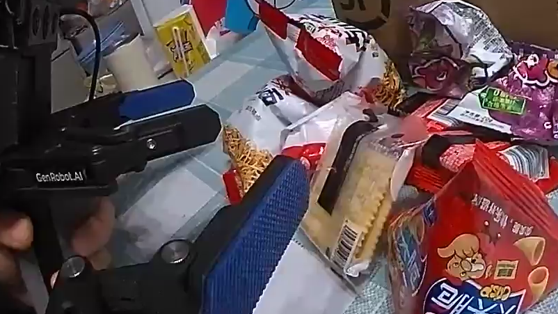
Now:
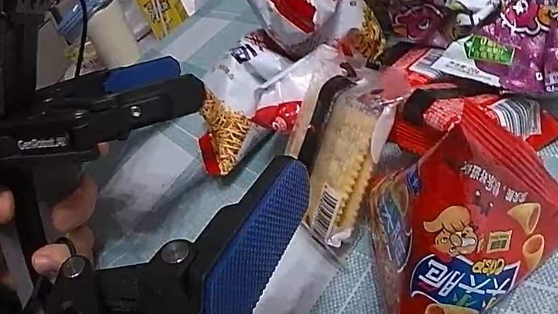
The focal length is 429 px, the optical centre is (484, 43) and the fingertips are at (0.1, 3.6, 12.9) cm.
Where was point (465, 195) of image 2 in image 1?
[476, 225]
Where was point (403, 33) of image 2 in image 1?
[422, 84]
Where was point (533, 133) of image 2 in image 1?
[542, 177]
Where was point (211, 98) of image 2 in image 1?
[237, 137]
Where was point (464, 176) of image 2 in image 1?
[474, 207]
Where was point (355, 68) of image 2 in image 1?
[377, 114]
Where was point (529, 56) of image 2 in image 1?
[539, 106]
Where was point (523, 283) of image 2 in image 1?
[528, 312]
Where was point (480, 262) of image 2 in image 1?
[487, 287]
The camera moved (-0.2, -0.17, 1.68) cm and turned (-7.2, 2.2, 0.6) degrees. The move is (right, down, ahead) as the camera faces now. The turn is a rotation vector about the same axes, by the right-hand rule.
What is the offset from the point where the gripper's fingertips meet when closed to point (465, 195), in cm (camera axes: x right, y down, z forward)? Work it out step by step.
Match in image 1: (476, 225)
Lens distortion: too large to triangulate
Depth ≈ 11.1 cm
Right of the camera ≈ -0.5 cm
Down from the camera ≈ 4.1 cm
Offset = (right, down, depth) − fingertips = (-0.5, 4.1, 11.1) − (0.1, 3.6, 12.9) = (-0.6, 0.5, -1.8) cm
Between the fingers? yes
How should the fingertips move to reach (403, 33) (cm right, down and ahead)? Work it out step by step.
Match in image 1: (422, 84)
Lens distortion: small
Without the rotation = (422, 84) rotated by (7.2, -2.2, -0.6) degrees = (406, 31)
Disparity in x = 406 − 403 = 3 px, too small to triangulate
Depth ≈ 24.3 cm
Right of the camera = (x − centre x) × depth / focal length = (403 − 484) × 24.3 / 429 = -4.6 cm
Down from the camera = (y − centre y) × depth / focal length = (33 − 43) × 24.3 / 429 = -0.6 cm
Offset = (right, down, depth) − fingertips = (-4.6, -0.6, 24.3) − (0.1, 3.6, 12.9) = (-4.7, -4.2, 11.4) cm
Between the fingers? no
